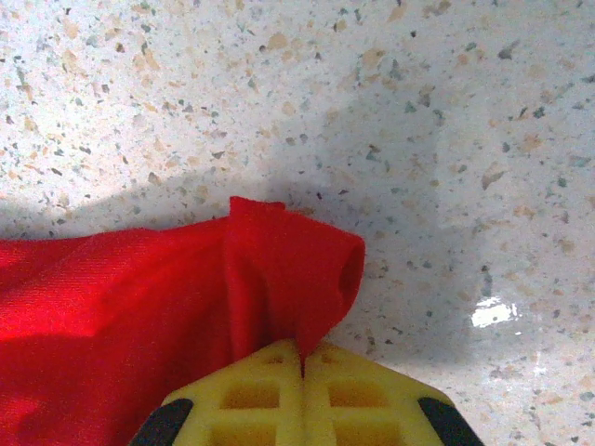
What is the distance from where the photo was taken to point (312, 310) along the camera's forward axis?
0.084 metres

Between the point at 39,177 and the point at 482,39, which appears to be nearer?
the point at 482,39

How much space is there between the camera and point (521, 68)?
73mm

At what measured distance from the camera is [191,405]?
0.062 meters

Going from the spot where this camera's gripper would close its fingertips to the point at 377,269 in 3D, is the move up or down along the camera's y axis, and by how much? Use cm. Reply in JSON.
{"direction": "up", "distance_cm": 2.4}

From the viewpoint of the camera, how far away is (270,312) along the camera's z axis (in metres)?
0.093

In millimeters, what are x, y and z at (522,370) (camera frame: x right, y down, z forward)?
(55, 35, 88)

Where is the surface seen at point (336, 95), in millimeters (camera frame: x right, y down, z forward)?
(8, -30, 82)

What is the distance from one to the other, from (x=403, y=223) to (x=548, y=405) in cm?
5.9

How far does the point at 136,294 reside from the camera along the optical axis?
99 millimetres

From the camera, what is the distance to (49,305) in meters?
0.097

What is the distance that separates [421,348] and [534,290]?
0.030 meters

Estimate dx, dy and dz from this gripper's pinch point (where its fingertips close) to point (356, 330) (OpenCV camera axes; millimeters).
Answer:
(14, -8, 2)

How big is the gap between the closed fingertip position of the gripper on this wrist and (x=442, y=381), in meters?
0.036

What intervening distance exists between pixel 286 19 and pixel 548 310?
0.293 feet

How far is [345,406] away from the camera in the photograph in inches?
2.85

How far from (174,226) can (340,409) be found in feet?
0.208

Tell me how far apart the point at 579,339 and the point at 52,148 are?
14.3 cm

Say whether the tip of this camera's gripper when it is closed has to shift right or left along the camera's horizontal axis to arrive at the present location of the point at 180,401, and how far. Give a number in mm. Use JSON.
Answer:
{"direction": "left", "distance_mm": 22}

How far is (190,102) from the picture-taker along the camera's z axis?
89mm

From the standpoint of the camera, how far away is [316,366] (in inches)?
2.98

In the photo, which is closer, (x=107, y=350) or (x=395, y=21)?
(x=395, y=21)

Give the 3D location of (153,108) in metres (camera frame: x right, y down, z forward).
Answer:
(-0.037, -0.030, 0.091)
